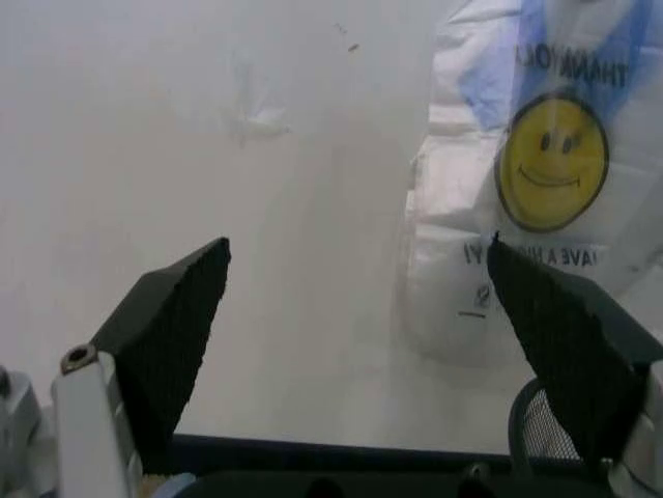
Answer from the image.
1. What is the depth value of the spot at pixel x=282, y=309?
431 mm, roughly.
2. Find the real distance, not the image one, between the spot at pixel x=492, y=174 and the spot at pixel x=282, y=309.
It comes to 274 mm.
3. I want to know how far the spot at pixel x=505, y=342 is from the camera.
The camera is 397 mm from the spot at pixel x=505, y=342.
